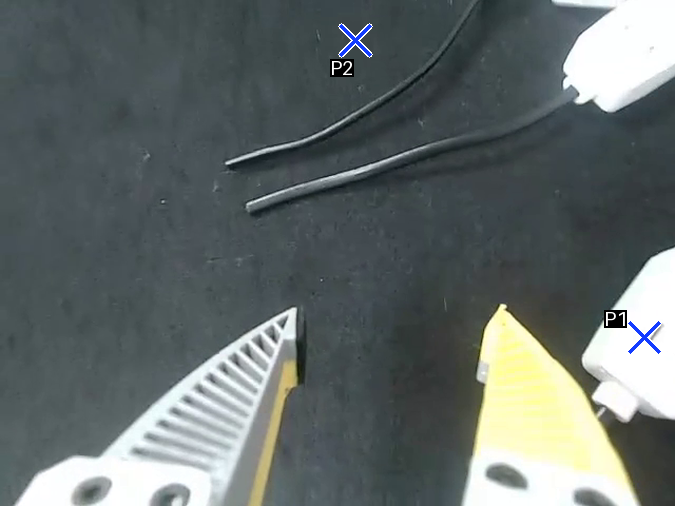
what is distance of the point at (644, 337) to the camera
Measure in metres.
0.145 m

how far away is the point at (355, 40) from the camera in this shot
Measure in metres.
0.210 m

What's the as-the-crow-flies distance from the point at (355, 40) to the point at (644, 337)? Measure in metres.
0.158 m

